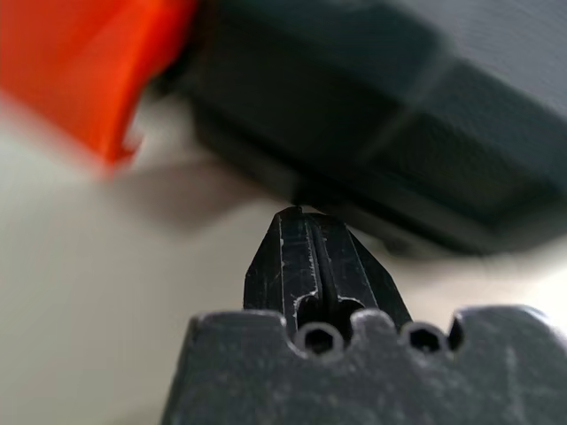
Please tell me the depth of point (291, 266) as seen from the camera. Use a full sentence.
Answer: The image puts point (291, 266) at a depth of 0.064m.
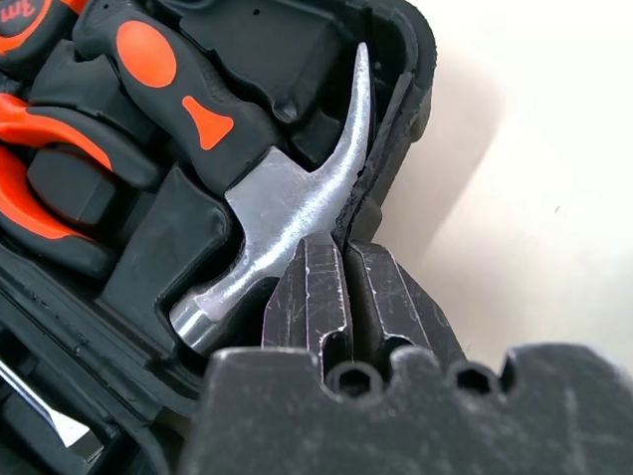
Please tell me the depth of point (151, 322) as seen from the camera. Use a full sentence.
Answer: The image puts point (151, 322) at a depth of 0.105m.
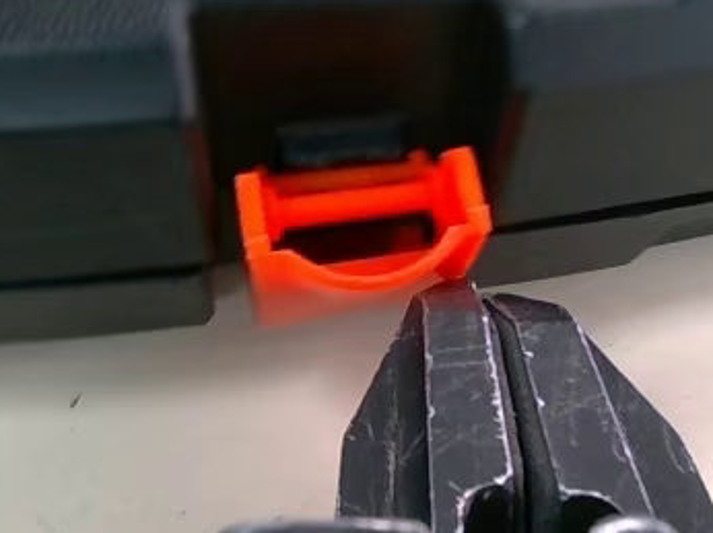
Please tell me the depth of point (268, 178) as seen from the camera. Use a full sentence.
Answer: The image puts point (268, 178) at a depth of 0.103m.
